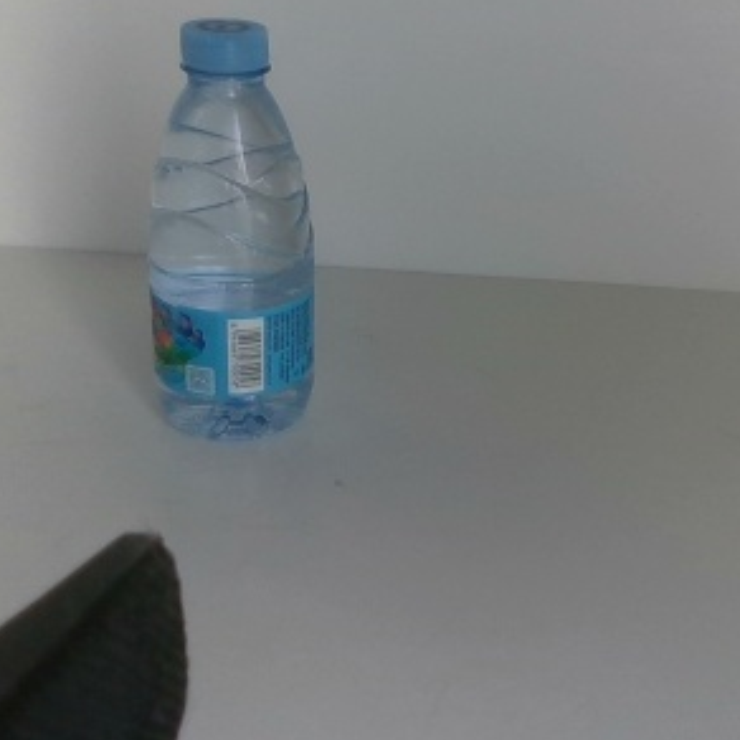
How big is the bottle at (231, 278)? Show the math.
Physical size ≈ 17.1 cm
Endpoints: (231, 21), (231, 437)
Size in pixels = 437 - 21 = 416 px
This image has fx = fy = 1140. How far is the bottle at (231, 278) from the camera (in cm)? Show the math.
Depth = focal length × physical size / size in pixels = 1140 × 17.1 / 416 = 46.9 cm
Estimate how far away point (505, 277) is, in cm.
68.1
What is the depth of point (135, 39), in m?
0.615
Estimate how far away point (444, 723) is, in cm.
35.2
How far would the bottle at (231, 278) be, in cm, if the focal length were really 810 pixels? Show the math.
Depth = focal length × physical size / size in pixels = 810 × 17.1 / 416 = 33.3 cm
